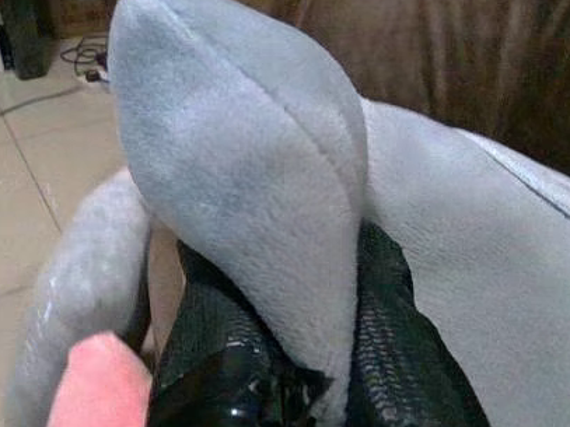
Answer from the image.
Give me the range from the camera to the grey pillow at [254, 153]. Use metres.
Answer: ~0.064 m
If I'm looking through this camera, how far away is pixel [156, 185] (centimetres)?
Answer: ~7.1 cm
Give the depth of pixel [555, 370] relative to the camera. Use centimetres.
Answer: ~10.5 cm
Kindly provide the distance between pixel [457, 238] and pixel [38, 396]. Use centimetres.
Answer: ~63.4 cm
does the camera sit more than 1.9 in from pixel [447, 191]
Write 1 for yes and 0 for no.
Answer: 1
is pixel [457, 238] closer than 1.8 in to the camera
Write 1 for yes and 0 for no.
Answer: 0
